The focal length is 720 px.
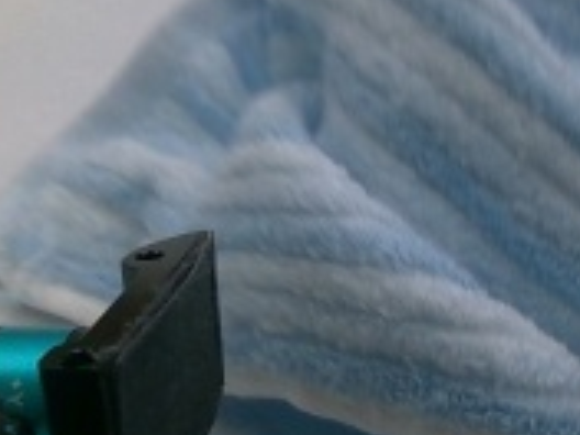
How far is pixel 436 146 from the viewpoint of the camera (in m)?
0.154

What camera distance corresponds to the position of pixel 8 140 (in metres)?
0.191

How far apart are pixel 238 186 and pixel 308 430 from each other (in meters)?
0.047

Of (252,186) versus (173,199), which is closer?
(252,186)

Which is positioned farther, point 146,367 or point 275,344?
point 275,344

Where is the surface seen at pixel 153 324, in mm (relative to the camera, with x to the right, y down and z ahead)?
(-15, 12, 79)

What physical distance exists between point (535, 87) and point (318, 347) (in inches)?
3.28

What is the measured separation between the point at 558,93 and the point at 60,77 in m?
0.136

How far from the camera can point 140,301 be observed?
3.26 inches

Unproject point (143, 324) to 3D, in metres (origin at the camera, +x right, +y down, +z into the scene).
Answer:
(-0.015, 0.012, 0.078)

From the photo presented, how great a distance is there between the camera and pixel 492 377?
0.327 ft

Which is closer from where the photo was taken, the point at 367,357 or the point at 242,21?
the point at 367,357

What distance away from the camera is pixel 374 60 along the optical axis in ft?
0.536

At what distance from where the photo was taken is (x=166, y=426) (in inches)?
3.16

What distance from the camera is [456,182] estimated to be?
15.1cm

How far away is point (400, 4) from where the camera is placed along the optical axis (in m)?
0.169

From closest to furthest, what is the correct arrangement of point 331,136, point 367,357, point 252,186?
point 367,357, point 252,186, point 331,136

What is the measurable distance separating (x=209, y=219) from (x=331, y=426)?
0.046 metres

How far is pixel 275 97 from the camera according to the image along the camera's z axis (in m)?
0.170

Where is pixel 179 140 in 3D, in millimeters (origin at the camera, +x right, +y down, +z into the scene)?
(-25, -18, 174)

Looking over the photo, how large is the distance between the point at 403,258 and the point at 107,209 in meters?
0.081

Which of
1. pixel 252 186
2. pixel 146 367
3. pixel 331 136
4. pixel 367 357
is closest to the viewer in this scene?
pixel 146 367

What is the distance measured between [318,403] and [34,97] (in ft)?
0.442
